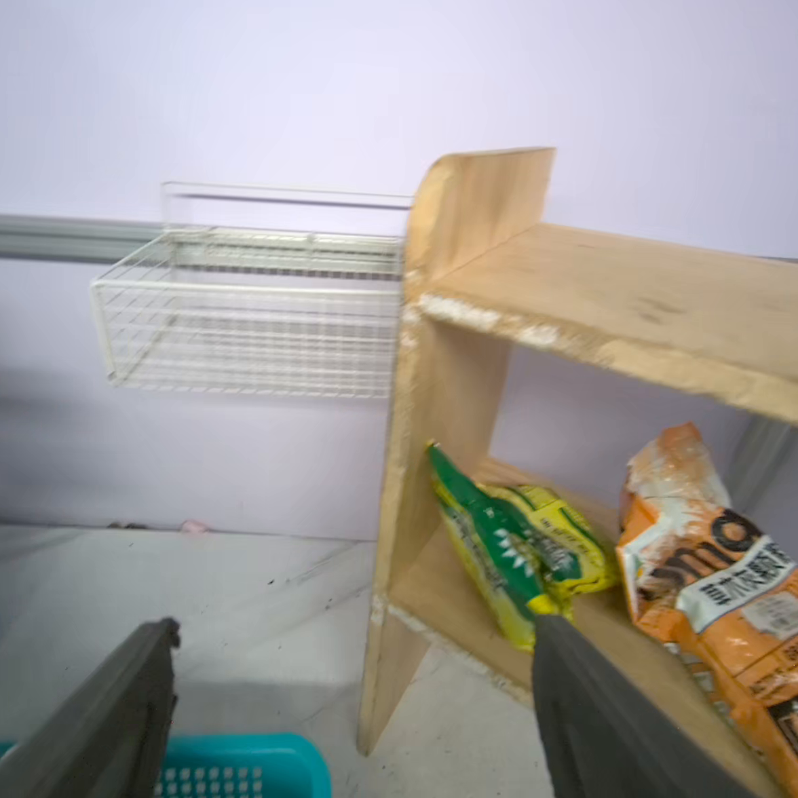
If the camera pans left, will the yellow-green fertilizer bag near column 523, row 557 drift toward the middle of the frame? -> No
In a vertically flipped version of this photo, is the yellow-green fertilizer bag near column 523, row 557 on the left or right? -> Right
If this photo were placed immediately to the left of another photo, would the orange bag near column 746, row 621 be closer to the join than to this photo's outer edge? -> Yes
